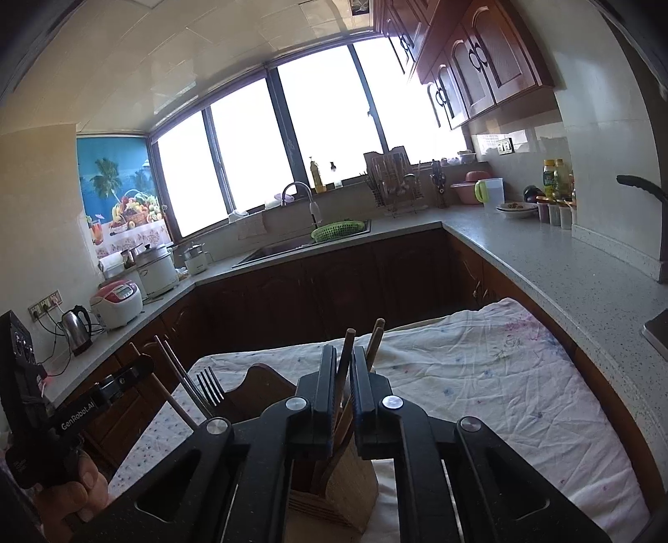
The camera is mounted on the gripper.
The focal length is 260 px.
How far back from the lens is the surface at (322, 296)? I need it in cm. 132.0cm.
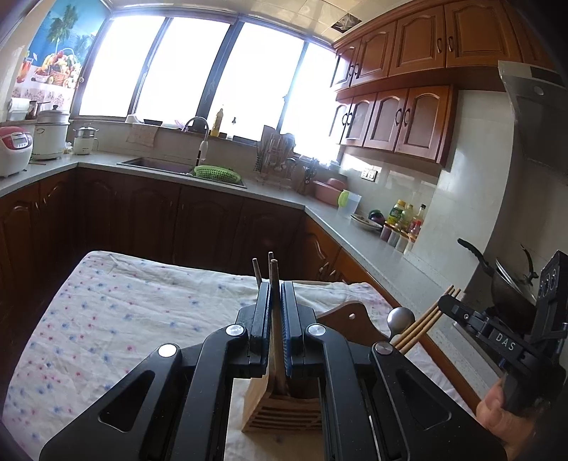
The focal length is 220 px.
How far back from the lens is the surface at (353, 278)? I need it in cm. 75.5cm.
